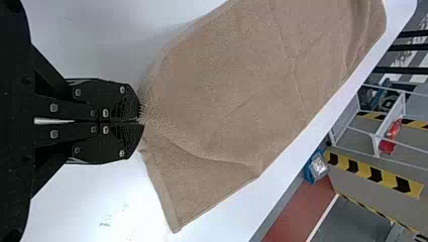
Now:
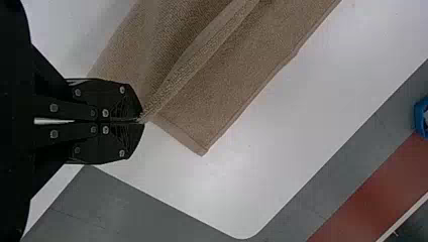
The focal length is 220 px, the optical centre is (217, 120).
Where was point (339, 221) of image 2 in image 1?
out of view
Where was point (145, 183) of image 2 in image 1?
out of view
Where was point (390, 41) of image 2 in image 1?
[282, 157]
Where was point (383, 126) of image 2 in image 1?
hidden
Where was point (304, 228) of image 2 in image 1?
out of view
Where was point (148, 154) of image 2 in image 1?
out of view
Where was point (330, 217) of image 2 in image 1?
out of view
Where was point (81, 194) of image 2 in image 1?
out of view
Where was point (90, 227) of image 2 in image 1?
out of view
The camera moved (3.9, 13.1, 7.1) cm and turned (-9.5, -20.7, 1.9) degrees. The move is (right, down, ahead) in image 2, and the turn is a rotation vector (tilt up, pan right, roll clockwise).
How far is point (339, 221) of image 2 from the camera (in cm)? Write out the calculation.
Match in image 1: out of view, so can't triangulate
Depth by eye ≈ 189.6 cm
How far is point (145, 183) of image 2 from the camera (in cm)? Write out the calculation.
Match in image 1: out of view, so can't triangulate
Depth by eye ≈ 32.9 cm
